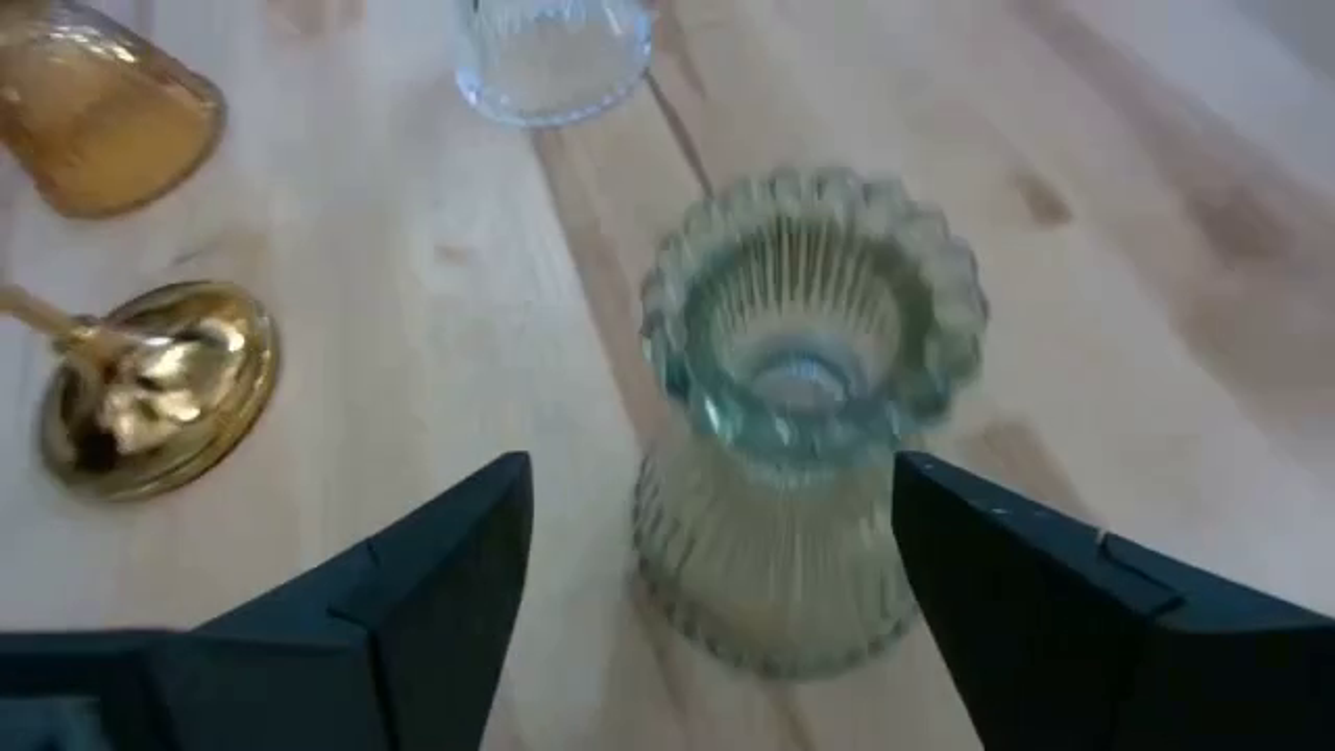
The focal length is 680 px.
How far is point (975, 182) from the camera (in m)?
0.193
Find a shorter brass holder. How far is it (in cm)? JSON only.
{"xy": [159, 386], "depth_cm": 17.7}
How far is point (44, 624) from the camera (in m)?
0.166
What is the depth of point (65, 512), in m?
0.180
